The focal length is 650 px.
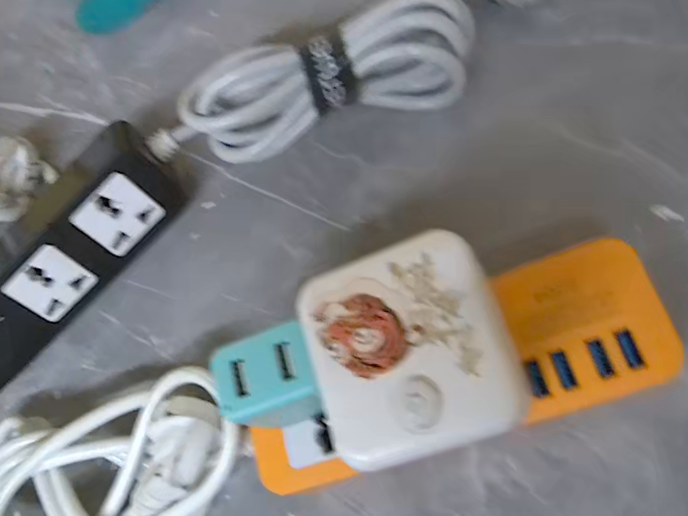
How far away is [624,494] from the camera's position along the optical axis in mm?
267

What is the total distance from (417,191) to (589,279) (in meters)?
0.09

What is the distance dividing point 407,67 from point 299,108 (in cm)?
5.2

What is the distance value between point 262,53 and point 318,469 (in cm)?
17.5

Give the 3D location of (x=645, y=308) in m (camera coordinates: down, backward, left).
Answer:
(0.014, -0.245, -0.099)

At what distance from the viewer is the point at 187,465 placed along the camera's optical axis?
28.3cm

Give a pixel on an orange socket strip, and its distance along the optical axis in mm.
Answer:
(589, 330), 247 mm

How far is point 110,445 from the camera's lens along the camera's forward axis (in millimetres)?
297

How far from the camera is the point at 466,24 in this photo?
11.30 inches

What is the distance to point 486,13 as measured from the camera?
0.33 m

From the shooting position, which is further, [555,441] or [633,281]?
[555,441]

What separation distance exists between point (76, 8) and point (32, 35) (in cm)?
3.9

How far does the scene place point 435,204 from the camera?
31.1cm

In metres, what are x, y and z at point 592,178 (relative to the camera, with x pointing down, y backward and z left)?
(-0.033, -0.296, -0.102)

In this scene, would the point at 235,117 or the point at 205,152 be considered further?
the point at 205,152

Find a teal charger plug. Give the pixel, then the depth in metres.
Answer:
(262, 378), 0.235 metres

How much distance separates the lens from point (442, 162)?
1.032ft

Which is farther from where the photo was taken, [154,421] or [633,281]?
[154,421]

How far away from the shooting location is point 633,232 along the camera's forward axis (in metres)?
0.29

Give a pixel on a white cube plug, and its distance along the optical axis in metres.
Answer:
[407, 351], 0.211 metres
